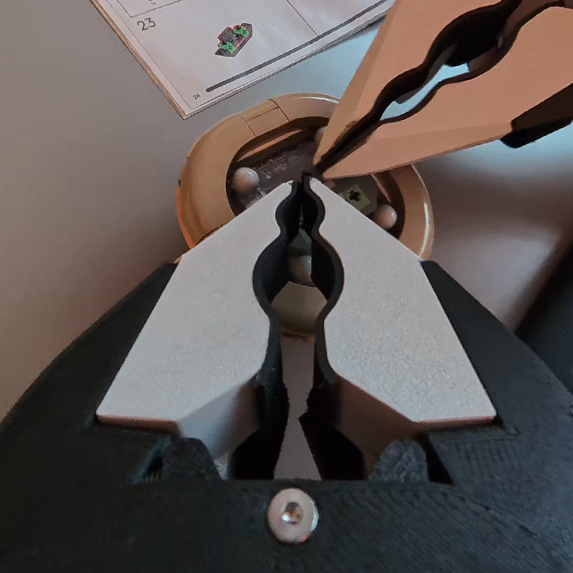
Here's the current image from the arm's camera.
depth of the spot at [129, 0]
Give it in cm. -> Approx. 21.4 cm
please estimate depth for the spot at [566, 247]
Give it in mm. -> Approx. 244 mm
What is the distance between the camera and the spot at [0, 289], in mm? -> Approx. 178 mm
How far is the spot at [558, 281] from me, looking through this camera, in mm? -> Approx. 227 mm
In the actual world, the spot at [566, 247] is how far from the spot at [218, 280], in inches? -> Approx. 9.4 in
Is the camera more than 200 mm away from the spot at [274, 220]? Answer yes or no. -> No
